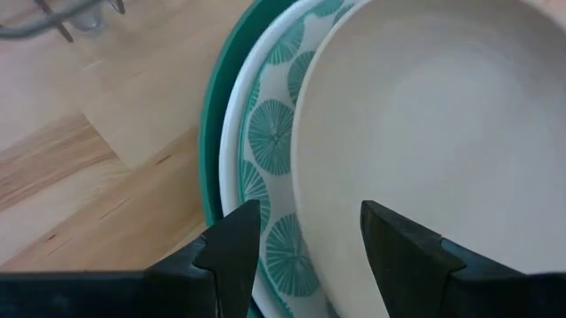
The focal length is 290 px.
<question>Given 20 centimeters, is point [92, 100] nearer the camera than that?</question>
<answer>yes</answer>
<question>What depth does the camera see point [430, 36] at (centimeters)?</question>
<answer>15 centimeters</answer>
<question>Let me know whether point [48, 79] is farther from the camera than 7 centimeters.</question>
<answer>yes</answer>
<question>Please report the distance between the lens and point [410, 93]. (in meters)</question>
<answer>0.15 meters</answer>
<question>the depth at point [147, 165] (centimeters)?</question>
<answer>15 centimeters</answer>
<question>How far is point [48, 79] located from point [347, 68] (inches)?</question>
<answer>6 inches</answer>
